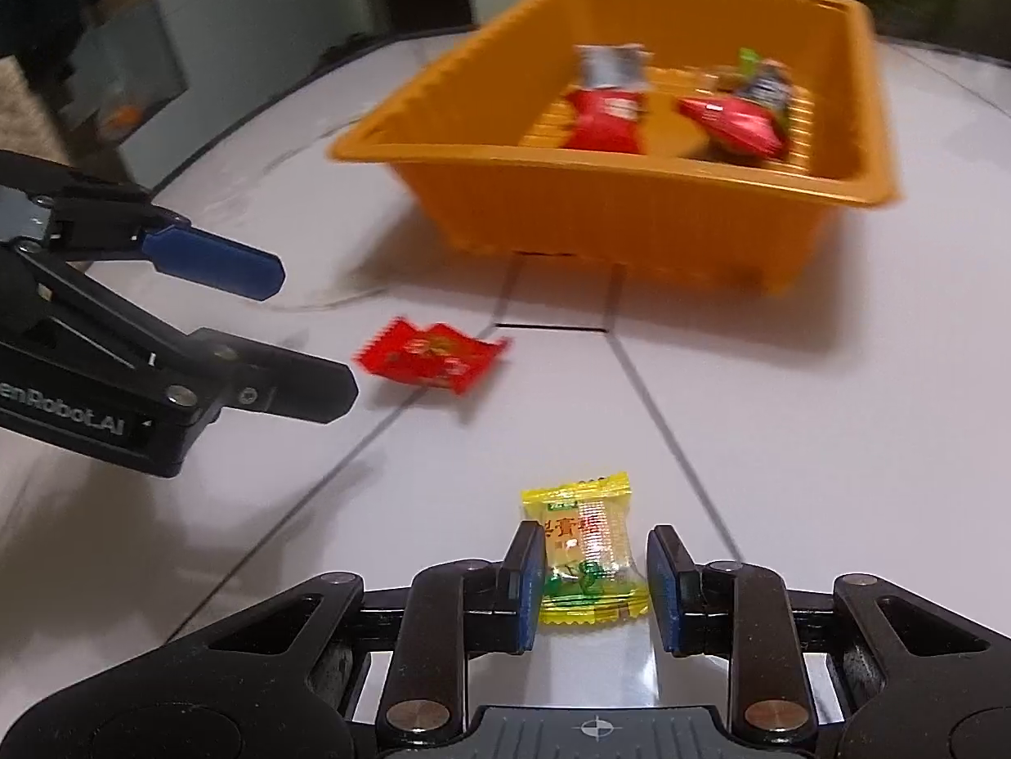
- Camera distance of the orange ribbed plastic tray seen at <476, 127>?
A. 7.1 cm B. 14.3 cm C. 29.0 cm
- C
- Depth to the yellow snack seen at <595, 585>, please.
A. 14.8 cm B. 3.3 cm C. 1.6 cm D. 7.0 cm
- A
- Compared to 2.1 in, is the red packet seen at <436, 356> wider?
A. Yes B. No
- B
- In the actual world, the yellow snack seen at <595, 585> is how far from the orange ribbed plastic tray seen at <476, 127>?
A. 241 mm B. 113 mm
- A
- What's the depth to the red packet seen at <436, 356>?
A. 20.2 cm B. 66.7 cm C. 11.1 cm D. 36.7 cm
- A
